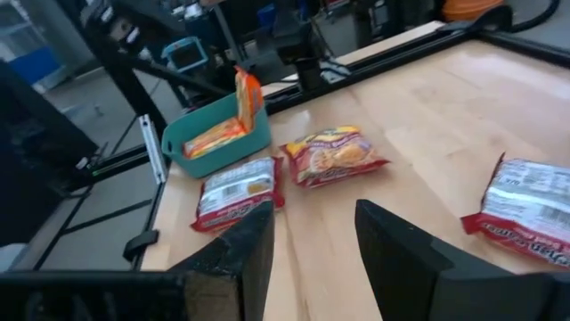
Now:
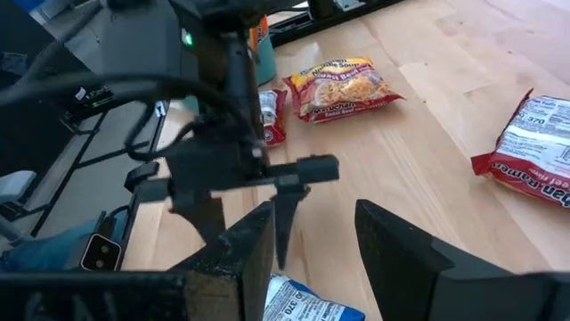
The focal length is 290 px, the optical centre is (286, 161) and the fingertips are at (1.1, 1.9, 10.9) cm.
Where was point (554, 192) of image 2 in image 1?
[540, 249]
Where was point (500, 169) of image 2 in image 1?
[488, 229]
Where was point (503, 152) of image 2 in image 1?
[488, 212]
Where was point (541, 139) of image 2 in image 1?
[520, 199]
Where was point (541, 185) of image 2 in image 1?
[527, 243]
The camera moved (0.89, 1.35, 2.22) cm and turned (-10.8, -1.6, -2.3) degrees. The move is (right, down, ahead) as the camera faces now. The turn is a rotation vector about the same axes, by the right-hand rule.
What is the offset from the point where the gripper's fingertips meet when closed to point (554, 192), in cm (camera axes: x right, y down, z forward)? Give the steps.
Match in image 1: (540, 249)
Lens distortion: small
Without the rotation = (540, 249) rotated by (10.8, 1.6, 2.3) degrees = (541, 203)
Shift in x = 541 - 554 = -13 px
Pixels from centre = 541 - 286 = 255 px
Depth = (focal length * move right - pixels from centre * move ahead) / shift = (290 * 0.89 - 255 * 2.22) / (-13) = (258.1 - 566.1) / (-13) = -308 / (-13) = 23.7 cm
Right of the camera: about 22.2 cm
Down from the camera: about 2.5 cm
From the fingertips = (right, down, depth) - fingertips = (22.2, 2.5, 23.7) - (1.1, 1.9, 10.9) = (21.1, 0.6, 12.8) cm
Between the fingers? no
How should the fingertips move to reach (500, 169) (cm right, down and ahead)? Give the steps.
Match in image 1: (488, 229)
Lens distortion: small
Without the rotation = (488, 229) rotated by (10.8, 1.6, 2.3) degrees = (492, 182)
Shift in y = 182 - 169 = 13 px
Pixels from centre = 182 - 161 = 21 px
Depth = (focal length * move down - pixels from centre * move ahead) / shift = (290 * 1.35 - 21 * 2.22) / 13 = (391.5 - 46.62) / 13 = 344.88 / 13 = 26.5 cm
Right of the camera: about 19.8 cm
Down from the camera: about 0.7 cm
From the fingertips = (right, down, depth) - fingertips = (19.8, 0.7, 26.5) - (1.1, 1.9, 10.9) = (18.7, -1.2, 15.6) cm
Between the fingers? no
